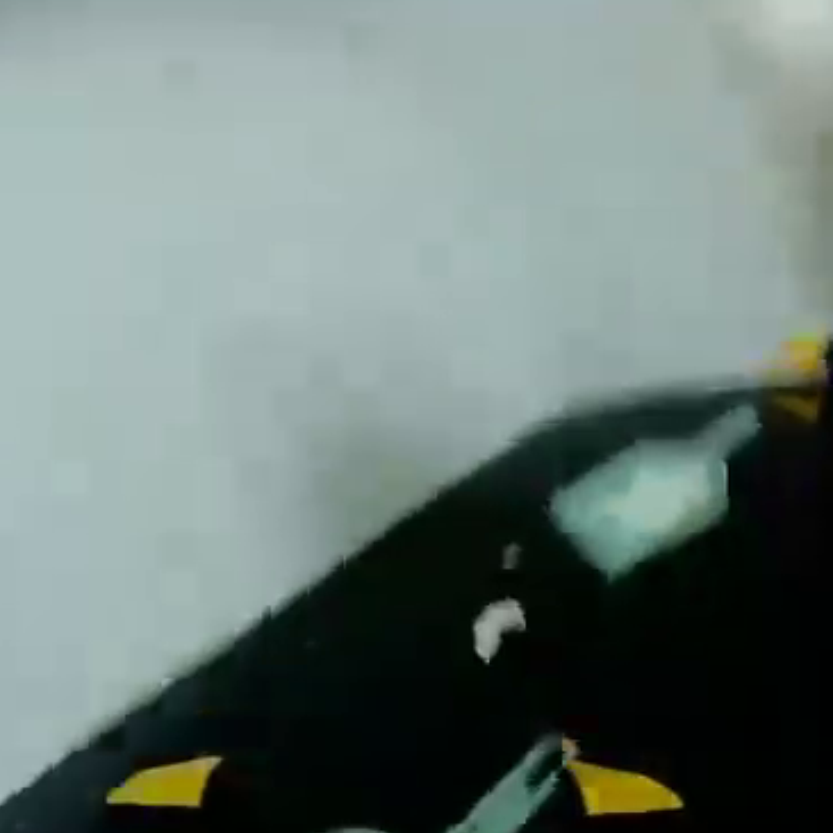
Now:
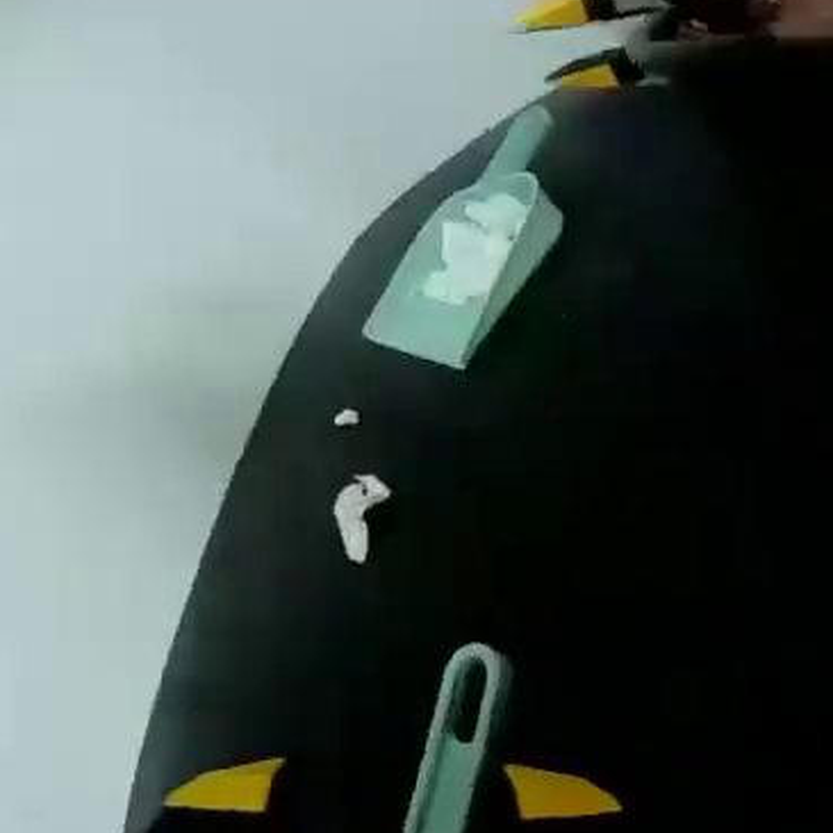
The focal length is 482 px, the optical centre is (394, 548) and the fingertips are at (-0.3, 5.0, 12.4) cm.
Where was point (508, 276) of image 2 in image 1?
[674, 532]
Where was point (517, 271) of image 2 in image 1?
[681, 532]
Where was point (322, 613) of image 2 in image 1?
[431, 682]
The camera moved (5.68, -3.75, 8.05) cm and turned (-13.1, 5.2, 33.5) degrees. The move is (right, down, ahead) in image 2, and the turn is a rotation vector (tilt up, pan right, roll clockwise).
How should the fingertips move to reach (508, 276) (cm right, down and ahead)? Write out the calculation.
Same point in image 1: (674, 532)
Lens distortion: too large to triangulate
Depth ≈ 21.5 cm
Right of the camera ≈ 5.9 cm
Down from the camera ≈ -14.0 cm
From the fingertips = (right, down, depth) − fingertips = (5.9, -14.0, 21.5) − (-0.3, 5.0, 12.4) = (6.2, -19.0, 9.1) cm
Between the fingers? no
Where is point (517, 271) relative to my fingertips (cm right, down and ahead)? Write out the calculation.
Same point in image 1: (681, 532)
Lens distortion: too large to triangulate
Depth ≈ 21.5 cm
Right of the camera ≈ 6.4 cm
Down from the camera ≈ -14.4 cm
From the fingertips = (right, down, depth) − fingertips = (6.4, -14.4, 21.5) − (-0.3, 5.0, 12.4) = (6.7, -19.4, 9.1) cm
Between the fingers? no
